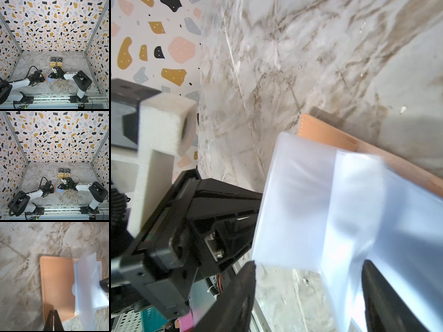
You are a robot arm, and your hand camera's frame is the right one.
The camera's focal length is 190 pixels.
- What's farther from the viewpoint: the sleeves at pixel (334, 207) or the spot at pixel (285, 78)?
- The spot at pixel (285, 78)
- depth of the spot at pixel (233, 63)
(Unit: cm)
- 30.2 cm
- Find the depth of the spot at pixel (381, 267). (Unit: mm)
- 94 mm
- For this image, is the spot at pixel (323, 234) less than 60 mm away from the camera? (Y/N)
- N
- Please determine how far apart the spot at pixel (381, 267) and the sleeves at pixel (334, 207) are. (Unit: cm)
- 4.1 cm
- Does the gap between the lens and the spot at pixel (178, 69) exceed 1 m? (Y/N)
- N
